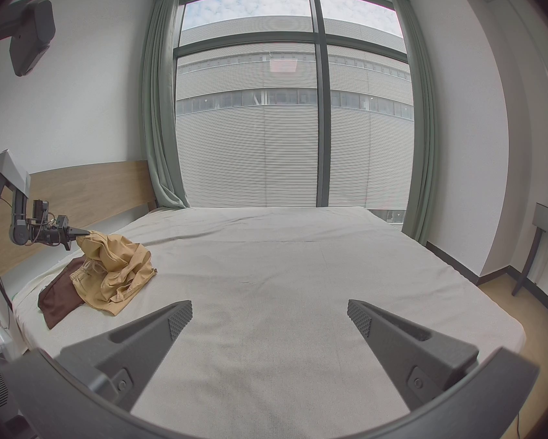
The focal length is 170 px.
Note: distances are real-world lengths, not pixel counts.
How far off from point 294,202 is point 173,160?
3.859 feet

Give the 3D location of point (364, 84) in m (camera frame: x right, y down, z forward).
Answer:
(0.831, -1.215, 1.161)

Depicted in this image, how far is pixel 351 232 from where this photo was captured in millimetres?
888

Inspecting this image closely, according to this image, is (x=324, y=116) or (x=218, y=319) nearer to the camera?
(x=218, y=319)

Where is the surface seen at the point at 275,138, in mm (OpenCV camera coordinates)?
(19, -714, 1389)

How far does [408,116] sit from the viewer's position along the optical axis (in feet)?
3.940

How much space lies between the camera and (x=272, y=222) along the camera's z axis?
1.078 meters

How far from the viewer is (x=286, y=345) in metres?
0.311

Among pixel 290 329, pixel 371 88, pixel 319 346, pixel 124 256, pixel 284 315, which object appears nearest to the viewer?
pixel 319 346

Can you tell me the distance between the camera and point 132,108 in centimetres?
105.7

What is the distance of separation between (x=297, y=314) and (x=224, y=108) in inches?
62.62

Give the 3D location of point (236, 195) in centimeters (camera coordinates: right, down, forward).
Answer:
(-34.1, -22.2, 151.2)

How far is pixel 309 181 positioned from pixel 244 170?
0.603 metres

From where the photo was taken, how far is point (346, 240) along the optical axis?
793 mm

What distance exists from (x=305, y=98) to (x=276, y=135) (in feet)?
1.453

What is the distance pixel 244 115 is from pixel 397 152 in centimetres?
145.6

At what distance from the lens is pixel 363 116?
4.086 feet

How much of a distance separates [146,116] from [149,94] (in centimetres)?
21.6

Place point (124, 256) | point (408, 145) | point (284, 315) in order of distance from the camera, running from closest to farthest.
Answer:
point (284, 315), point (124, 256), point (408, 145)

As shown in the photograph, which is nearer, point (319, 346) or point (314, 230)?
point (319, 346)

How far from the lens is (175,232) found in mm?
889

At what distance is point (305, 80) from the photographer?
4.075 ft

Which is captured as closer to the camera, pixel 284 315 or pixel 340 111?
pixel 284 315
